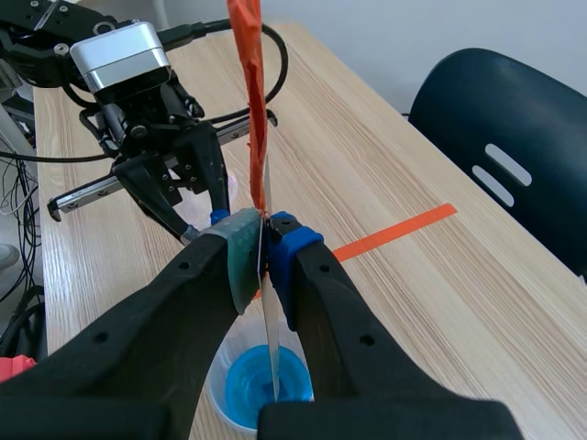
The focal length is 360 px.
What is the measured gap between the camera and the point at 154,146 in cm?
23.4

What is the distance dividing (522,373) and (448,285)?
4.60 inches

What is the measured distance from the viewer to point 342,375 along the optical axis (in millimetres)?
62

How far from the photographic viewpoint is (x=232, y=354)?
389 mm

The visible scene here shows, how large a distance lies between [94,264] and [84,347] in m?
0.46

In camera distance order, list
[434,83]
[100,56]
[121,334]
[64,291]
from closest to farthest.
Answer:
[121,334], [100,56], [64,291], [434,83]

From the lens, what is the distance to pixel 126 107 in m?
0.22

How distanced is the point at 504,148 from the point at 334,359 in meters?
0.71

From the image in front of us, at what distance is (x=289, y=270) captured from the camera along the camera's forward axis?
100 millimetres

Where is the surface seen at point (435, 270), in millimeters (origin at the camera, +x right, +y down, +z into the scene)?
(171, 66, 451)

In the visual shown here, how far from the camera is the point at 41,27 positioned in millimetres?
237

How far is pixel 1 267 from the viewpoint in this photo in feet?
4.03

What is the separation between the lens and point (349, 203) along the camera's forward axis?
0.52 metres

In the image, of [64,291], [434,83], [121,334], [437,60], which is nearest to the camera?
[121,334]

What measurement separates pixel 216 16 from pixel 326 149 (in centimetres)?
72.7

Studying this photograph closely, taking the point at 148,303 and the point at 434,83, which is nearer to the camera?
the point at 148,303

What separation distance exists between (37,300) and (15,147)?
42.5 cm

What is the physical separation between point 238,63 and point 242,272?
2.425ft

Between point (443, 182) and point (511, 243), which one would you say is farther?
point (443, 182)

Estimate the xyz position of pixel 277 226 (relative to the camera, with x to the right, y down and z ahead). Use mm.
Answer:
(-7, 3, 109)

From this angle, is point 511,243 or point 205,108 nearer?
point 511,243

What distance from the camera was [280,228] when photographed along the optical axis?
10.8 cm

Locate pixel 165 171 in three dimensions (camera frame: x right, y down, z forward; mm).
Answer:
(-90, -31, 241)
